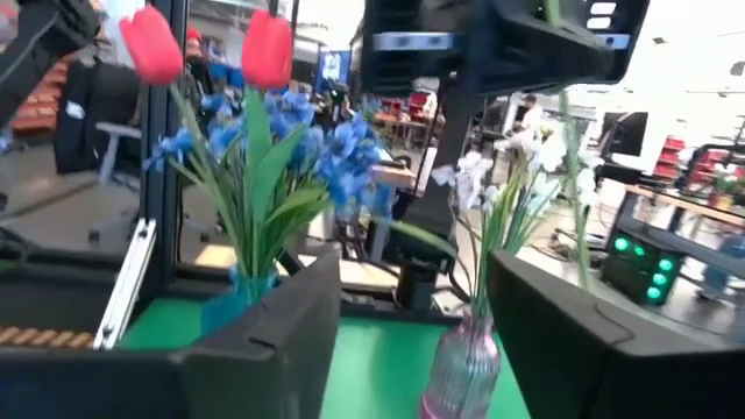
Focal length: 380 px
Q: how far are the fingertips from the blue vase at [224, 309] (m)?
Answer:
0.284 m
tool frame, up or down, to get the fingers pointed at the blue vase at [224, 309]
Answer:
down
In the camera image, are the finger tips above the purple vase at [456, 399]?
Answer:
yes
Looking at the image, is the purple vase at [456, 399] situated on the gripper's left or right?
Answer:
right
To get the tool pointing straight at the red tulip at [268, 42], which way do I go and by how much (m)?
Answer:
left 0.074 m and up 0.069 m
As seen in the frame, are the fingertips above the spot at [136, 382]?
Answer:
yes
